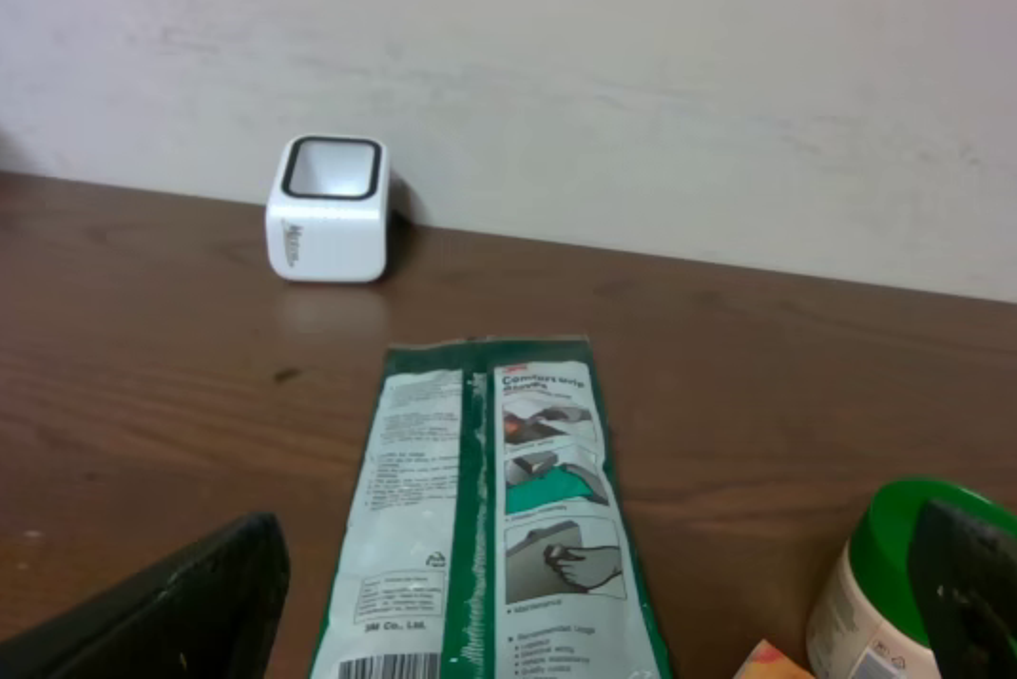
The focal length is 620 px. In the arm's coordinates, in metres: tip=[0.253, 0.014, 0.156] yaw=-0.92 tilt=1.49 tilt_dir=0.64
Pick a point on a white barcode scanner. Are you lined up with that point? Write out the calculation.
White barcode scanner: pixel (324, 215)
Where the gripper would land if it went straight down: below the image
Gap right in the image ≈ -0.198 m
Gap up in the image ≈ 0.389 m
Image right, in the arm's axes = (cos(yaw), sin(yaw)) = (cos(-0.92), sin(-0.92)) = (0.606, -0.796)
Image up, in the arm's axes = (-sin(yaw), cos(yaw)) = (0.796, 0.606)
Move = gap right * image right + gap up * image up = -0.198 * (0.606, -0.796) + 0.389 * (0.796, 0.606) = (0.190, 0.393) m
New position = tip + move = (0.253, 0.014) + (0.190, 0.393) = (0.443, 0.407) m
Length of the move = sqrt(0.190^2 + 0.393^2) = 0.437 m
Lined up (within 0.02 m)? 0.437 >= 0.02, so no
